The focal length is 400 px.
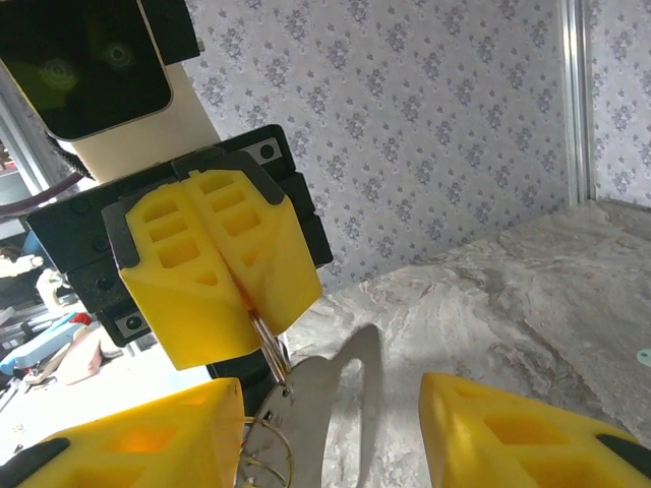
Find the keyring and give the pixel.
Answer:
[288,455]

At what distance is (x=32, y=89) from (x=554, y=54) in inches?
36.90

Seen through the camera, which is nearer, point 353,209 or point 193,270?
point 193,270

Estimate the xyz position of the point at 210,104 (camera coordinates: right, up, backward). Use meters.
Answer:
(-0.205, 0.247, -0.696)

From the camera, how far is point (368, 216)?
0.819 m

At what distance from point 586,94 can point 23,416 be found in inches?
48.58

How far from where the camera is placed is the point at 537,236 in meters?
0.765

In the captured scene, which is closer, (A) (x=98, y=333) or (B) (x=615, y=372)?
(B) (x=615, y=372)

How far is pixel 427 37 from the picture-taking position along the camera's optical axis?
28.99 inches

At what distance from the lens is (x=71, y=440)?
64mm

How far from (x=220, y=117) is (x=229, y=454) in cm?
69.8

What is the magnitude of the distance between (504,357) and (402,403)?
14.4 cm

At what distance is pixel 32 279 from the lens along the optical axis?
44.45 inches

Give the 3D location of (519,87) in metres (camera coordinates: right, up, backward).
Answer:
(0.392, 0.319, -0.803)

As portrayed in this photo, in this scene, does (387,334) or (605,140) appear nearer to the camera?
(387,334)

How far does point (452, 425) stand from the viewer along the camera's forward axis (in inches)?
2.84

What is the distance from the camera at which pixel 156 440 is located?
7.3 centimetres

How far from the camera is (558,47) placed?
2.604 ft
